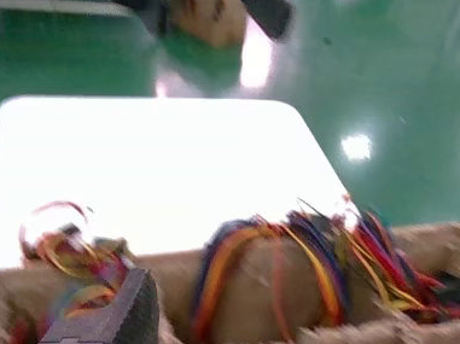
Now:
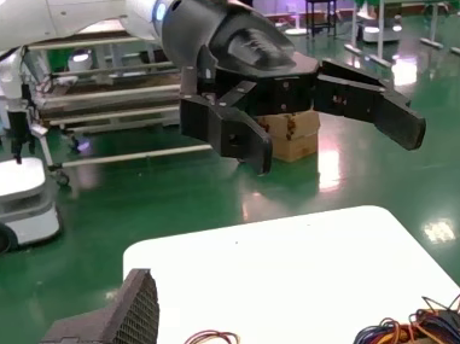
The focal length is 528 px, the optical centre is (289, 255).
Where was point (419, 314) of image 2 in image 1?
[291, 216]
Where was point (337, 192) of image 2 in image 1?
[260, 88]
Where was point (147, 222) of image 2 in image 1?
[45, 83]
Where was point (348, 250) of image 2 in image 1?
[249, 145]
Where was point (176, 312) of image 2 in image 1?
[53, 181]
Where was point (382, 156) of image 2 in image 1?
[312, 58]
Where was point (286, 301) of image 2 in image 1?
[175, 187]
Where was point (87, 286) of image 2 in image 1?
out of view
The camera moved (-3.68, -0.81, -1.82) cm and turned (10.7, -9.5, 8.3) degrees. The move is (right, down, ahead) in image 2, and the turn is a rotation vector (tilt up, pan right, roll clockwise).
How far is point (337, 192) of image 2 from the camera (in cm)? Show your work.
Match in image 1: (260, 88)
Lens distortion: small
Corrected for the turn = (260, 88) rotated by (-10.7, 9.5, -8.3) degrees = (331, 191)
Disparity in x = 331 - 337 = -6 px, too small to triangulate
Depth ≈ 246.8 cm
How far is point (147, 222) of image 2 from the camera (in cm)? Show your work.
Match in image 1: (45, 83)
Lens distortion: small
Corrected for the turn = (45, 83) rotated by (-10.7, 9.5, -8.3) degrees = (138, 221)
Disparity in x = 138 - 147 = -9 px, too small to triangulate
Depth ≈ 232.6 cm
